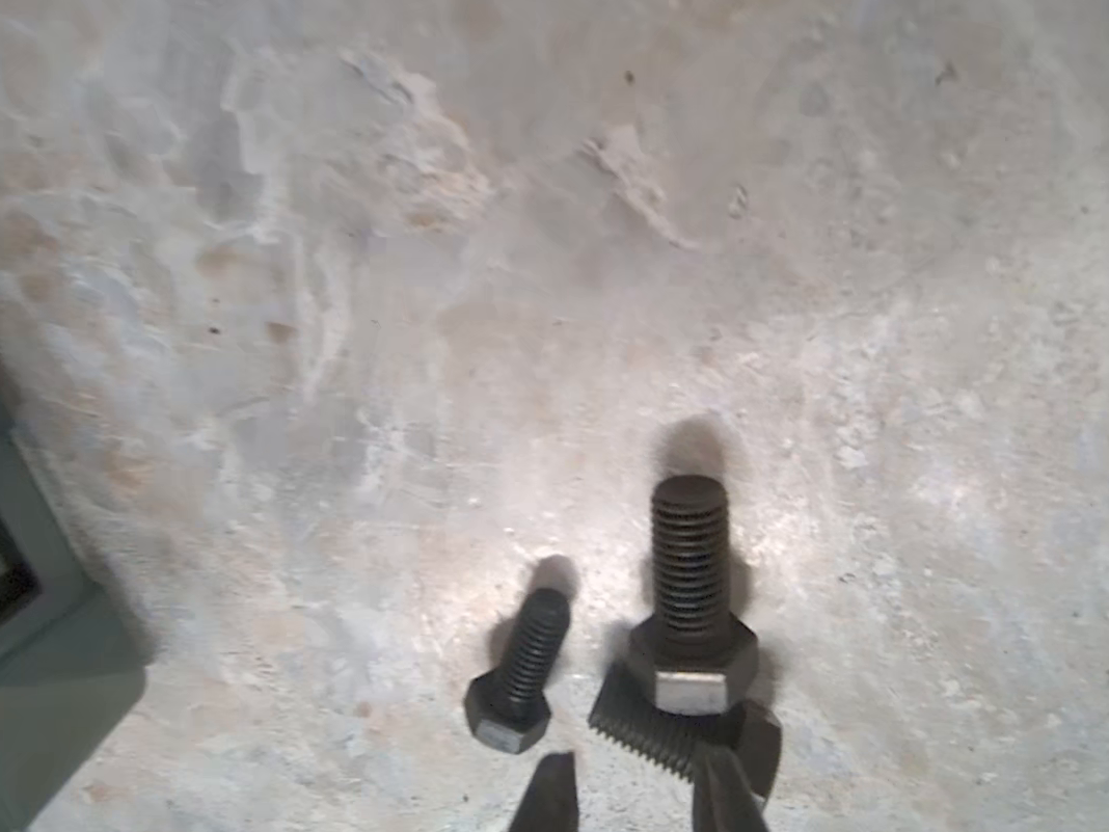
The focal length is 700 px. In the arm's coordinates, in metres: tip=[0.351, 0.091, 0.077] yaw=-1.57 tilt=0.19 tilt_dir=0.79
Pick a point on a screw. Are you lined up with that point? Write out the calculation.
Screw: pixel (506, 705)
Going straight down, the gripper lands at: (657, 585)
Gap right in the image ≈ -0.033 m
Gap up in the image ≈ -0.033 m
Image right, in the arm's axes = (cos(yaw), sin(yaw)) = (cos(-1.57), sin(-1.57)) = (0.001, -1.000)
Image up, in the arm's axes = (-sin(yaw), cos(yaw)) = (1.000, 0.001)
Move = gap right × image right + gap up × image up = -0.033 × (0.001, -1.000) + (-0.033) × (1.000, 0.001) = (-0.033, 0.033) m
New position = tip + move = (0.351, 0.091) + (-0.033, 0.033) = (0.318, 0.124) m
Distance to move = √((-0.033)² + 0.033²) = 0.047 m
Lined up (within 0.02 m)? 0.047 ≥ 0.02, so no
